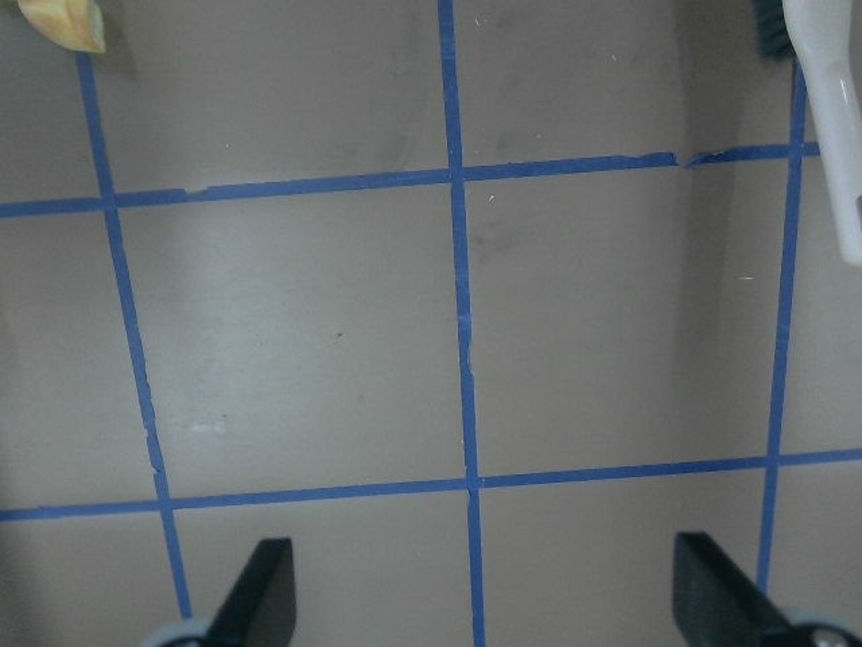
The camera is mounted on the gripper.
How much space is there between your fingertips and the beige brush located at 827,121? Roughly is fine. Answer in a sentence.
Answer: The gap from the gripper tips to the beige brush located at 827,121 is around 35cm.
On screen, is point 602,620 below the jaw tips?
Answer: Yes.
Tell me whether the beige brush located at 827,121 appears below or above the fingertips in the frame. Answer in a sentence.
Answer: In the frame, the beige brush located at 827,121 is above the fingertips.
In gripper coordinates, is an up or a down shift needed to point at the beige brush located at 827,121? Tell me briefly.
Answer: Move up.
